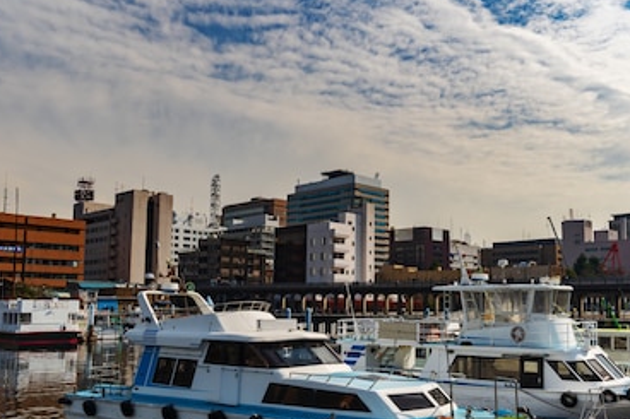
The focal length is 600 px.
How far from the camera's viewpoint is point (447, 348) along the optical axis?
21.4m

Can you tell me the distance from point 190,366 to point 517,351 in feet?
35.6

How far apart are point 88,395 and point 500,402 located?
14206 mm

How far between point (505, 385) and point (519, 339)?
1.98 metres

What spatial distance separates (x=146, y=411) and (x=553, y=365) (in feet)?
43.8

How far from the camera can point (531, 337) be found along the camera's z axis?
67.8ft

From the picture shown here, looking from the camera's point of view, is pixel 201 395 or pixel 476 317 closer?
pixel 201 395

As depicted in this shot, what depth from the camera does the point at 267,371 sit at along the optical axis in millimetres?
16552

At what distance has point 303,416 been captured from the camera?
15.2 meters

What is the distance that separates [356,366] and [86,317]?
61.9m

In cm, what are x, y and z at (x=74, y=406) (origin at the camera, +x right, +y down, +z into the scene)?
(-831, 692, 2136)

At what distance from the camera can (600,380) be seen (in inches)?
757

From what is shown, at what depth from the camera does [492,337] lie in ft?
70.8

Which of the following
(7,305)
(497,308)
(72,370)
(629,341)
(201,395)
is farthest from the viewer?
(7,305)

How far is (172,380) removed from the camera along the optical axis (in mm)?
18724

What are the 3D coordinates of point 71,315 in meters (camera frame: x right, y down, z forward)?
(-26.80, 12.00, 68.74)

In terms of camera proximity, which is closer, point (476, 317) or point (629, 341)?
point (476, 317)

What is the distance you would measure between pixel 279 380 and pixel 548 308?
1091cm

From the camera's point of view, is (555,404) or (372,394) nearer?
(372,394)

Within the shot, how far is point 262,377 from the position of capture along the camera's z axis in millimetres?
16556

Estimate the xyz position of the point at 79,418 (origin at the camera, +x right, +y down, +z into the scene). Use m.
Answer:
(-8.07, 7.28, 21.14)

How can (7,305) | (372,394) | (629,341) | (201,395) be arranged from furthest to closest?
(7,305) → (629,341) → (201,395) → (372,394)

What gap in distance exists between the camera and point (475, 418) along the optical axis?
47.9ft
